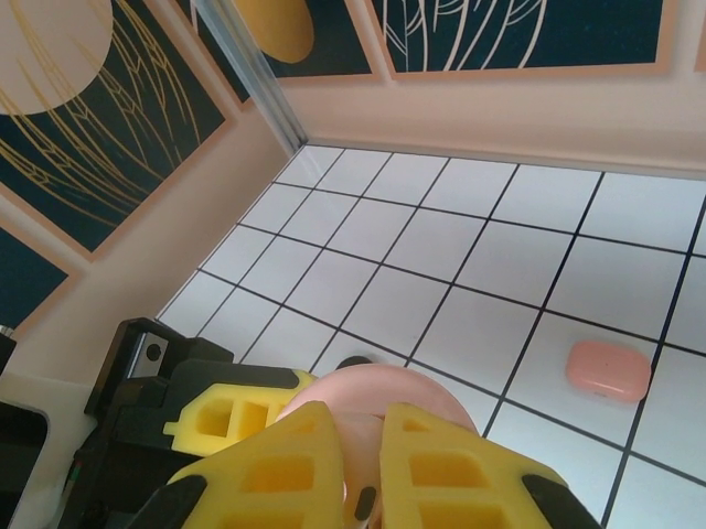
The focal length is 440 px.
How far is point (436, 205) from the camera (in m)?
0.575
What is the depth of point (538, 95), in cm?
51.1
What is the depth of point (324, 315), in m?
0.534
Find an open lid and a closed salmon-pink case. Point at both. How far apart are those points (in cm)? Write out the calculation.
Open lid: at (386, 386), depth ~ 9.7 cm
Closed salmon-pink case: at (607, 369), depth ~ 35.4 cm
Difference across the image ~ 20.9 cm
Depth difference = 35.4 - 9.7 = 25.7 cm
Straight-line distance = sqrt(difference across the image**2 + depth difference**2) = sqrt(20.9**2 + 25.7**2) = 33.1 cm
